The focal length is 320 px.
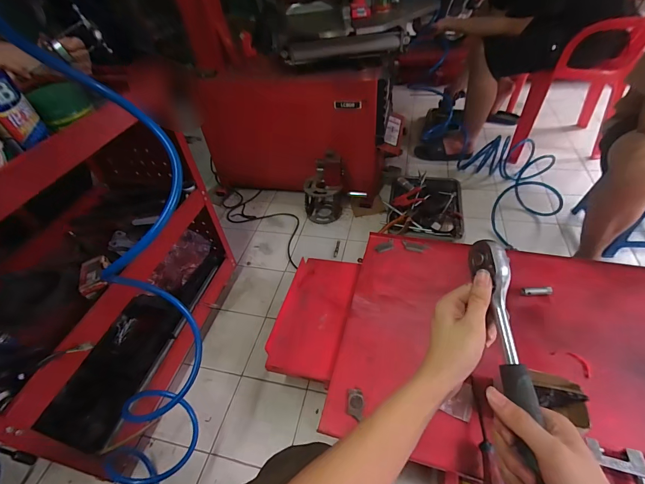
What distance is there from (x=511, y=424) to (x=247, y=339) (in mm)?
845

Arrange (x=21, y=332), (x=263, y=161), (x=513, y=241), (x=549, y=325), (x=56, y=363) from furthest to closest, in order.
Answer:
(x=263, y=161)
(x=513, y=241)
(x=549, y=325)
(x=21, y=332)
(x=56, y=363)

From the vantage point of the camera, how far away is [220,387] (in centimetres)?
94.6

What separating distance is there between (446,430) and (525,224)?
907mm

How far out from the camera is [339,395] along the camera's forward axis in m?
0.703

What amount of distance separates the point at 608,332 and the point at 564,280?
147mm

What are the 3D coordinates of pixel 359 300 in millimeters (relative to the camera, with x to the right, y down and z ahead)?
(102, 158, 880)

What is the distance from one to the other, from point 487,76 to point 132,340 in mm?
1549

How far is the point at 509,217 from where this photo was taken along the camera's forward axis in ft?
4.171

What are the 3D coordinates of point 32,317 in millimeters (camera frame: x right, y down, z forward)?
(-618, 160, 689)

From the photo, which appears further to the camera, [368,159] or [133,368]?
[368,159]

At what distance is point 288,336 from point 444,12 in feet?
6.959

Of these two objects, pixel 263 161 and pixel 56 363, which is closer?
pixel 56 363

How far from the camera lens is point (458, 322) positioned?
338 millimetres

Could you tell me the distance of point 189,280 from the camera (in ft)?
3.455

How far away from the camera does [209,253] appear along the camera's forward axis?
109.8 centimetres

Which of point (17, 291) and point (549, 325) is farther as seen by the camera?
point (549, 325)

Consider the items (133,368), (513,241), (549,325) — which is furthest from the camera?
(513,241)

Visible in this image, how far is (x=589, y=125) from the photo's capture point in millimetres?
1579

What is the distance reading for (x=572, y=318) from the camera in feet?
2.584

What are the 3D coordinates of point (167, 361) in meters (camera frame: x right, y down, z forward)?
(-0.410, 0.317, 0.856)

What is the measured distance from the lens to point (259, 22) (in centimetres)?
107.0

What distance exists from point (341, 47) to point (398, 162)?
653 mm
